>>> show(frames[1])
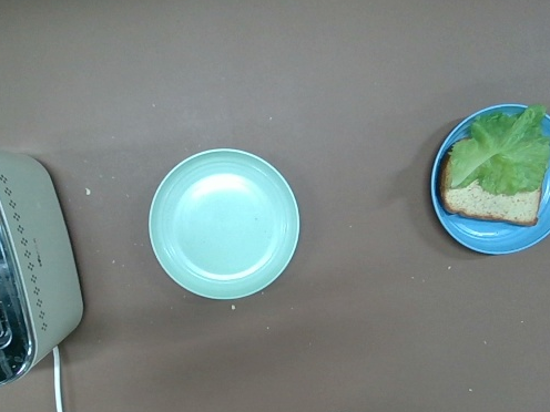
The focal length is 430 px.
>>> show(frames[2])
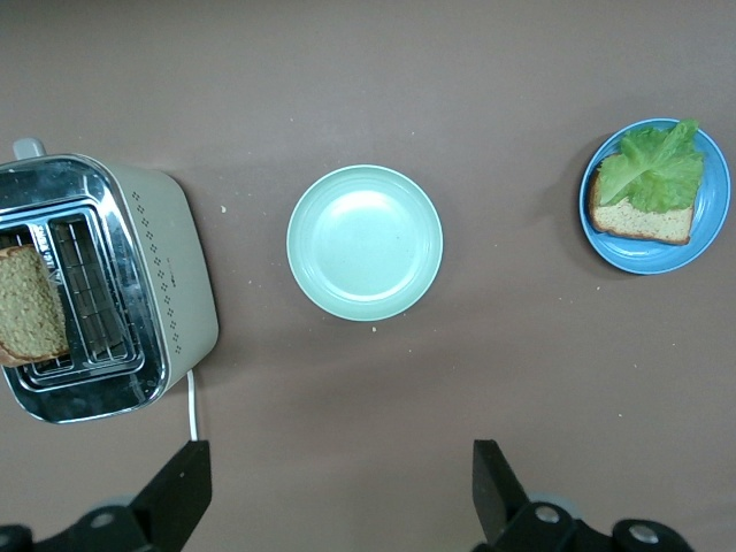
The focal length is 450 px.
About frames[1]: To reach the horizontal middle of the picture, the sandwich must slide left.
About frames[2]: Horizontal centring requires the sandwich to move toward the left.
